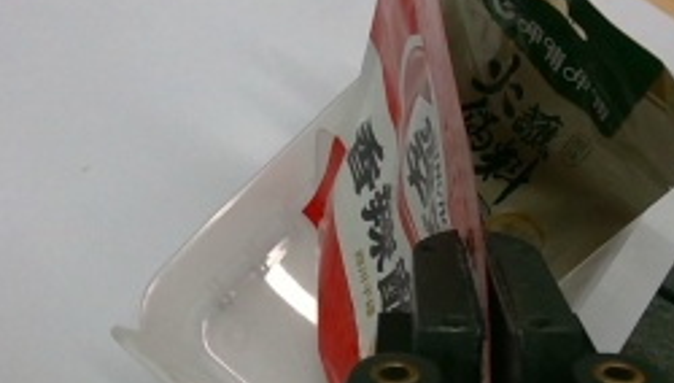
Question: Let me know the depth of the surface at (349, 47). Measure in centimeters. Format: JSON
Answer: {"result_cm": 37}

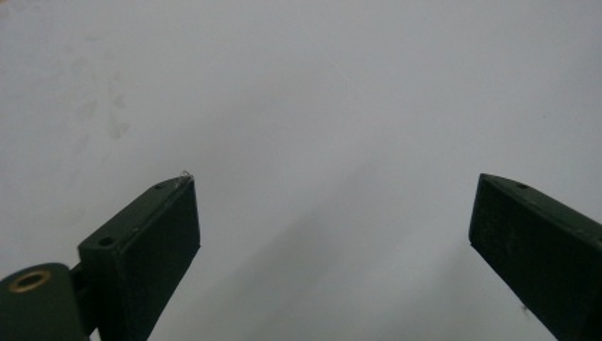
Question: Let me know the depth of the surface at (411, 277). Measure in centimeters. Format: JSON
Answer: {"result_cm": 14}

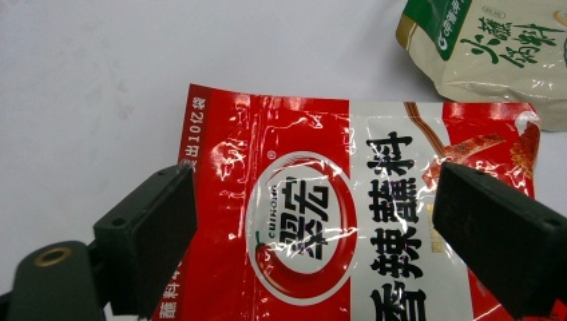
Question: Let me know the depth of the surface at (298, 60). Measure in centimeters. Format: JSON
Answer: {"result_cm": 22}

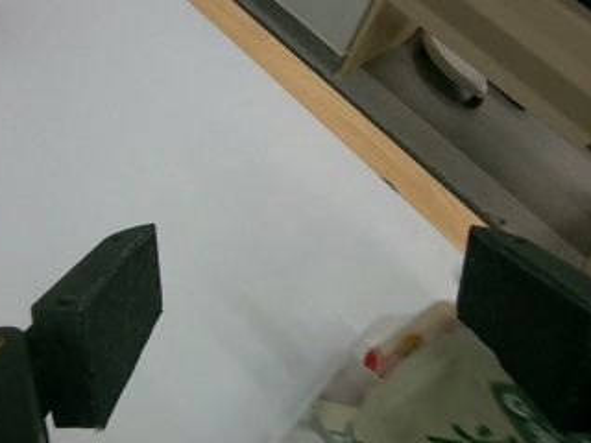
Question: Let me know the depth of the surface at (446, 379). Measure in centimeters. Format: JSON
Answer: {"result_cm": 20}

